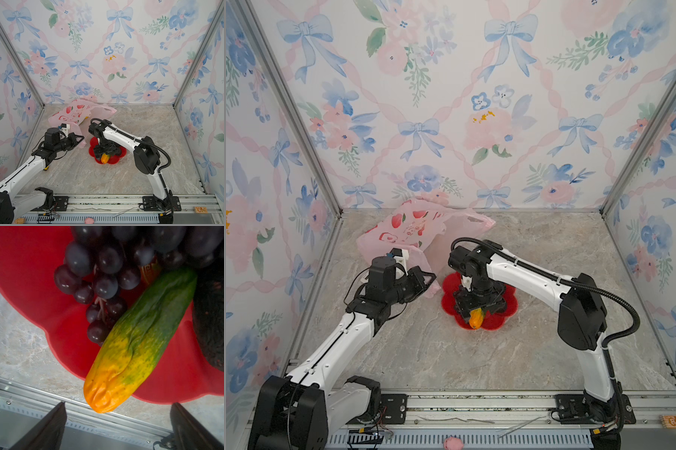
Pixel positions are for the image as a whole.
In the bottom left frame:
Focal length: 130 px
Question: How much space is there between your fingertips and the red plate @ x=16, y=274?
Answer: 4.5 inches

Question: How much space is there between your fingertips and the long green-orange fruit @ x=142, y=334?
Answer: 2.2 inches

